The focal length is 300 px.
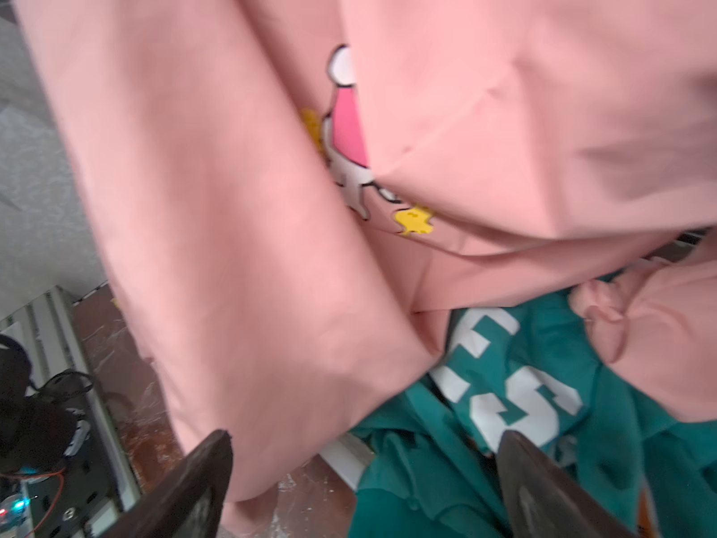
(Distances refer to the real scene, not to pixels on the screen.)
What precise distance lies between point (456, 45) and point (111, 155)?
0.12 meters

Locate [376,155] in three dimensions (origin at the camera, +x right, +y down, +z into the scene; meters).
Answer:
(0.008, -0.045, 0.129)

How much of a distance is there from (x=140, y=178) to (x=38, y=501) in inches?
16.46

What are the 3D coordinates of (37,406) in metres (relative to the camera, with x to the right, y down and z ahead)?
(-0.348, 0.139, 0.332)

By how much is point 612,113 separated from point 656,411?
0.587 feet

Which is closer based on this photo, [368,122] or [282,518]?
[368,122]

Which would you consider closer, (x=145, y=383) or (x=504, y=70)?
(x=504, y=70)

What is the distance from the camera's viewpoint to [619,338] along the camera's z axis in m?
0.17

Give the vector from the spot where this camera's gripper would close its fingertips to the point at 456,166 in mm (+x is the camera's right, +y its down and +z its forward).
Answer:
(35, -87, 19)

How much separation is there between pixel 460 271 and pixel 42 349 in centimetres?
62.1

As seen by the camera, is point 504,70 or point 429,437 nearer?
point 504,70

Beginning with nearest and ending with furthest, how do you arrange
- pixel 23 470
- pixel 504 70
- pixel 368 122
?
1. pixel 504 70
2. pixel 368 122
3. pixel 23 470

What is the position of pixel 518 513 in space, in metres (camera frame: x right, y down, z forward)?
(0.044, 0.063, 0.083)

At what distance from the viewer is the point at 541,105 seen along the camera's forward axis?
0.298 feet

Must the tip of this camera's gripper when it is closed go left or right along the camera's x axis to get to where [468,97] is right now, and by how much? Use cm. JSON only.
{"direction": "right", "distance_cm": 3.6}

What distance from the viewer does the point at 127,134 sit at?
4.11 inches

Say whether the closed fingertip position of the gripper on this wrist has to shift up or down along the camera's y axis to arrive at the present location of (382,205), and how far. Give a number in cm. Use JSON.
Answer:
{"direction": "up", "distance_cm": 8.2}

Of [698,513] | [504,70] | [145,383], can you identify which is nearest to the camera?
[504,70]

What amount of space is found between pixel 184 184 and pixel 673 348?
0.794 feet

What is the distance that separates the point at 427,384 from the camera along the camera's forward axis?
203 millimetres

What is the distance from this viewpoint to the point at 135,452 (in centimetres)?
34.2

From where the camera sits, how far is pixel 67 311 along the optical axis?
50.9cm

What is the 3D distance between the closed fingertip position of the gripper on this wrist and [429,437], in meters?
0.12

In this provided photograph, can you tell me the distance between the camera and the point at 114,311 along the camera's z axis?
48.2cm

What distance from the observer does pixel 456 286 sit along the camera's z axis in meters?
0.18

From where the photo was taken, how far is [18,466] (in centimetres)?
30.5

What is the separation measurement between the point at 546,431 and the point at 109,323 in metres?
0.58
